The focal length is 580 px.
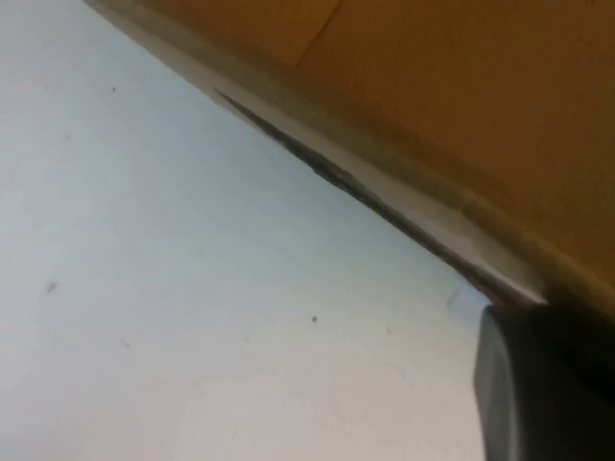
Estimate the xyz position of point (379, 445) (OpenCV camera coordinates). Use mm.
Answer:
(46, 120, 336)

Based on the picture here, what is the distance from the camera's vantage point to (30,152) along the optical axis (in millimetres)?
471

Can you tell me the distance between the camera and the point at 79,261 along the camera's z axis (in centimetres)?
42.8

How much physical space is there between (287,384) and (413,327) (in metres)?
0.085

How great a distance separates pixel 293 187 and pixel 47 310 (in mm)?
199

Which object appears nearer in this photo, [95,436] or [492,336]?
[492,336]

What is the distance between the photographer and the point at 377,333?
355 mm

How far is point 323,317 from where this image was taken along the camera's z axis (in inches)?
14.43

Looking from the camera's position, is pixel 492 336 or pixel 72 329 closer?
pixel 492 336

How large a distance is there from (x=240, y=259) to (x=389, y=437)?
14.8 centimetres

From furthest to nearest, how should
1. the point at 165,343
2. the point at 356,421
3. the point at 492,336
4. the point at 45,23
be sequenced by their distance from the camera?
the point at 45,23 > the point at 165,343 > the point at 356,421 > the point at 492,336

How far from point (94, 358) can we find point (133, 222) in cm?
9.9

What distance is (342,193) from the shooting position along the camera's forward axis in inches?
15.30

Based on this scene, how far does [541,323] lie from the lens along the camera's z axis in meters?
0.101

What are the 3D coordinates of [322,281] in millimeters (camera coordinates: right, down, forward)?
(15, 29, 374)

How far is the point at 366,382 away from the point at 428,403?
0.037 m

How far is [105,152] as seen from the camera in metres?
0.451

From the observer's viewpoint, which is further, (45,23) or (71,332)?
(45,23)

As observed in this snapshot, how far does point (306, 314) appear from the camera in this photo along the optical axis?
37.0 cm

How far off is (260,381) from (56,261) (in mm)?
185

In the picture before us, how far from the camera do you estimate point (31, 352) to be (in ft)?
1.362

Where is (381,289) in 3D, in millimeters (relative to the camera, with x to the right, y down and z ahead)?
(51, 33, 362)

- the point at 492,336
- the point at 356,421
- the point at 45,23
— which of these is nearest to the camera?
the point at 492,336
